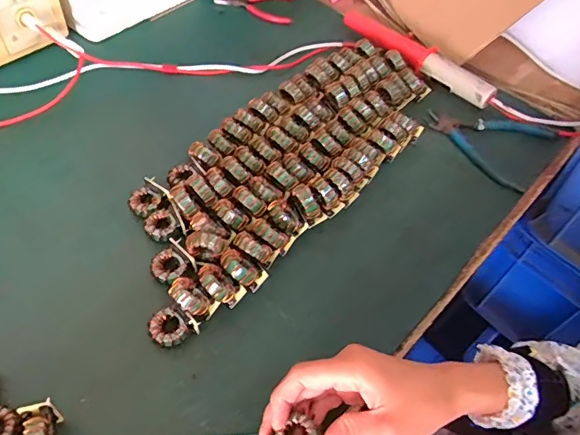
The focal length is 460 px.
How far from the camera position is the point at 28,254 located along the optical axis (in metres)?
0.43

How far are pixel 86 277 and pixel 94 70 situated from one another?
28.5cm

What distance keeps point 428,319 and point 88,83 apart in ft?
1.53

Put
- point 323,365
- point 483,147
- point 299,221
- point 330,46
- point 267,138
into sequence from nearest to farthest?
point 323,365 < point 299,221 < point 267,138 < point 483,147 < point 330,46

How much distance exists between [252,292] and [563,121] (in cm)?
46.9

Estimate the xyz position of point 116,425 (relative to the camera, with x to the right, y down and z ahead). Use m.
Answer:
(-0.135, 0.162, 0.348)

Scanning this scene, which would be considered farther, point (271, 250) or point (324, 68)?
point (324, 68)

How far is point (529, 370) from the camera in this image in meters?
0.35

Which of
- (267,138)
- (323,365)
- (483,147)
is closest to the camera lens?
(323,365)

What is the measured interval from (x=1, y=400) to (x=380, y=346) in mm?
316

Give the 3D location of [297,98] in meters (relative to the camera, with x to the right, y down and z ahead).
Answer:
(0.008, -0.142, 0.566)

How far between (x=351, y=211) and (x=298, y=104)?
152mm

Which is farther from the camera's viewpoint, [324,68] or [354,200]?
[324,68]

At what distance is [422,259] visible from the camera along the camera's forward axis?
475mm

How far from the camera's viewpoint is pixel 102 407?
1.155ft

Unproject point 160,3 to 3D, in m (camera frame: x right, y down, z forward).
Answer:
(-0.192, -0.315, 0.687)

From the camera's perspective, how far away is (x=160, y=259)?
1.379 feet

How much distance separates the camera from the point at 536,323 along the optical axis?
65.4 cm

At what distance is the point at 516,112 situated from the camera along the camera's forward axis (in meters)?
0.61

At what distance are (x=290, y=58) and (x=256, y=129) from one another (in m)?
0.18

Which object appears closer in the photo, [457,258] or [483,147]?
[457,258]

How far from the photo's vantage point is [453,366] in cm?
35.5

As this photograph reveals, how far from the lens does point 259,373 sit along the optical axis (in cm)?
38.5
